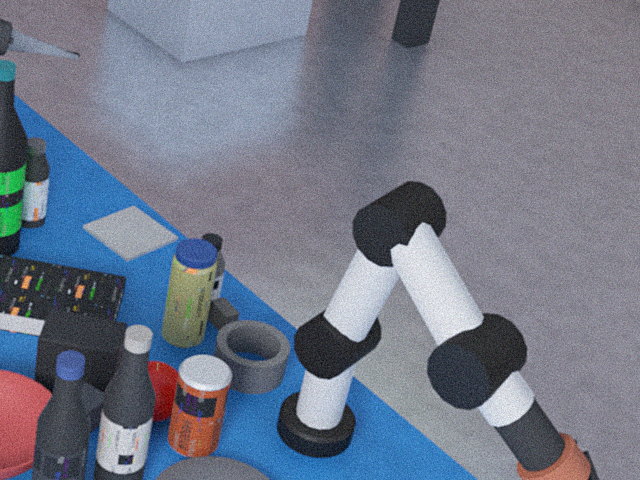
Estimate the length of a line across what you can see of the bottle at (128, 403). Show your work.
Actual size ≈ 5.9 cm
Opposite edges: (103, 400), (153, 407)
Size in pixels = √((153 − 103)² + (407 − 400)²) = 50 px
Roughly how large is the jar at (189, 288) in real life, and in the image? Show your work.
Actual size ≈ 16.0 cm
Opposite edges: (180, 347), (198, 239)
Size in pixels = √((198 − 180)² + (347 − 239)²) = 109 px
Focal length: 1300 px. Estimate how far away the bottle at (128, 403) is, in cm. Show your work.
Distance = focal length × actual size / size in pixels = 1300 × 5.9 / 50 = 153.4 cm
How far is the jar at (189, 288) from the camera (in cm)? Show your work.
Distance = focal length × actual size / size in pixels = 1300 × 16.0 / 109 = 190.8 cm
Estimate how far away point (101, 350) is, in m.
1.66
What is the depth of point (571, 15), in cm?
514.3
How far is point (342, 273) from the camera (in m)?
3.37
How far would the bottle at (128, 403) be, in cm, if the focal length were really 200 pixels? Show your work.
Distance = focal length × actual size / size in pixels = 200 × 5.9 / 50 = 23.6 cm
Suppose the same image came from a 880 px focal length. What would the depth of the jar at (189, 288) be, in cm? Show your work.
Distance = focal length × actual size / size in pixels = 880 × 16.0 / 109 = 129.2 cm
